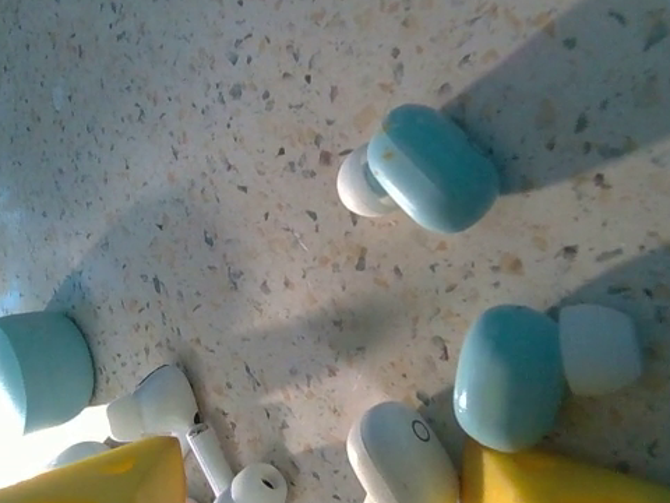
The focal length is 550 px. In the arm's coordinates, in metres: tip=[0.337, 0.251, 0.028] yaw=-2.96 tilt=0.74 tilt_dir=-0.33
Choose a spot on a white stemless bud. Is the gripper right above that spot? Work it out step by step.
White stemless bud: pixel (402, 472)
Where the gripper would land: (340, 453)
Error right in the picture: about 0.012 m
Error up in the picture: about 0.000 m
Picture right, in the arm's axes = (cos(yaw), sin(yaw)) = (cos(-2.96), sin(-2.96)) = (-0.984, -0.181)
Picture up, in the arm's axes = (-sin(yaw), cos(yaw)) = (0.181, -0.984)
Move = error right * picture right + error up * picture up = 0.012 * (-0.984, -0.181) + 0.000 * (0.181, -0.984) = (-0.012, -0.002) m
Target = tip + move = (0.337, 0.251) + (-0.012, -0.002) = (0.325, 0.249) m
Distance to move = sqrt((-0.012)^2 + (-0.002)^2) = 0.012 m
Lined up (within 0.02 m)? 0.012 < 0.02, so yes
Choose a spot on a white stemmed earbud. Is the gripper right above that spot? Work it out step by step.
White stemmed earbud: pixel (231, 499)
Where the gripper would land: (340, 453)
Error right in the picture: about -0.033 m
Error up in the picture: about -0.022 m
Picture right, in the arm's axes = (cos(yaw), sin(yaw)) = (cos(-2.96), sin(-2.96)) = (-0.984, -0.181)
Picture up, in the arm's axes = (-sin(yaw), cos(yaw)) = (0.181, -0.984)
Move = error right * picture right + error up * picture up = -0.033 * (-0.984, -0.181) + (-0.022) * (0.181, -0.984) = (0.028, 0.028) m
Target = tip + move = (0.337, 0.251) + (0.028, 0.028) = (0.365, 0.279) m
Distance to move = sqrt(0.028^2 + 0.028^2) = 0.040 m
Lined up (within 0.02 m)? 0.040 >= 0.02, so no
